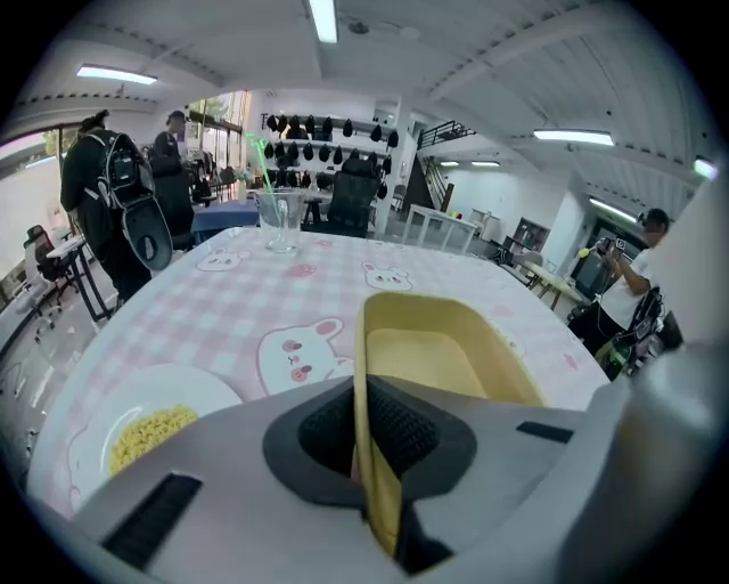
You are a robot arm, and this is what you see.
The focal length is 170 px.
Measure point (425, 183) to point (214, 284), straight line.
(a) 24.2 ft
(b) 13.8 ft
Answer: a
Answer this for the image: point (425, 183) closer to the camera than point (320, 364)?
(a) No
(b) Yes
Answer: a
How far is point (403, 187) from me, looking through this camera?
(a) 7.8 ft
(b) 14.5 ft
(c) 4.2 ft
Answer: b
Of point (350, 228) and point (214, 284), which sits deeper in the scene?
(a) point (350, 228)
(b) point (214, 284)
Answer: a
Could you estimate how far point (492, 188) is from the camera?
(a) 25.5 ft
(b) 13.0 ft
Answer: b
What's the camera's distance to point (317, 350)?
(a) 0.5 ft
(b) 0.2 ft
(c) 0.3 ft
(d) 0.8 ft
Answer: a
